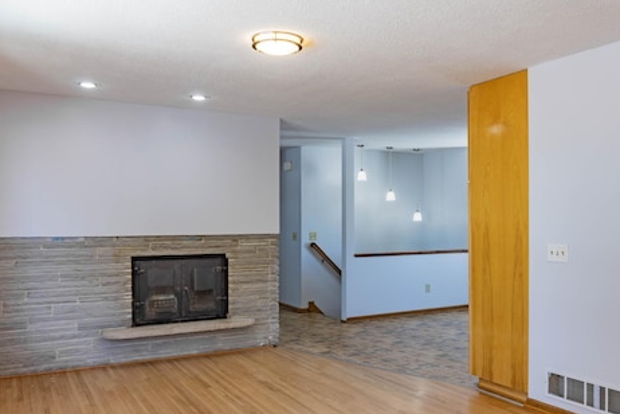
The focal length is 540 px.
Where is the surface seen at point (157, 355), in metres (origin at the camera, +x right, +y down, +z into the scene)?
(-1.46, 1.43, 5.20)

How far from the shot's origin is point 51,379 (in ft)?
15.0

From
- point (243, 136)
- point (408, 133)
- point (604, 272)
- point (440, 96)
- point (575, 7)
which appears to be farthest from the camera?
point (408, 133)

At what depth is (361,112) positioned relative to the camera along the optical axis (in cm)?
538

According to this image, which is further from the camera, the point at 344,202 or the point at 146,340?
the point at 344,202

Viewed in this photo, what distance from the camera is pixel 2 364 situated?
4.62 m

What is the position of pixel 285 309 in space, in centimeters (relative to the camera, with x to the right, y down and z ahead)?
(-37, 156, 810)

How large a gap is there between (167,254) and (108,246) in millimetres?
534

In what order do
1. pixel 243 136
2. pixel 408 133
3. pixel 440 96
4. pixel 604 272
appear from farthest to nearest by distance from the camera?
pixel 408 133 > pixel 243 136 > pixel 440 96 > pixel 604 272

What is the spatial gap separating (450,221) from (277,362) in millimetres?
5049

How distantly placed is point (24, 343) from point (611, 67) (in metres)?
4.96

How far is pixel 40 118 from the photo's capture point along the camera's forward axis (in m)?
4.84

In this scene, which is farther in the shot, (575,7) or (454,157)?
(454,157)

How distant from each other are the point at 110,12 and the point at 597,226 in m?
3.07

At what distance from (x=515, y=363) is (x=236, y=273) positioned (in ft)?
9.58

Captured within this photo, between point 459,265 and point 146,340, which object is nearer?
point 146,340

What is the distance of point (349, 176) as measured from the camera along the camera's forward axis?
7159 mm

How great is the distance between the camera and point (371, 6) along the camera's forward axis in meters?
2.73

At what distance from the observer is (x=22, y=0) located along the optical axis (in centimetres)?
275

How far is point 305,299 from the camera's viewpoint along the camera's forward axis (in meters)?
7.90

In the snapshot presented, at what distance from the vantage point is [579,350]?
333 cm

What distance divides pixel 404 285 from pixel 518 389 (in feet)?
12.3

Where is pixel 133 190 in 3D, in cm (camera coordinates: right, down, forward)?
(-165, -15, 515)
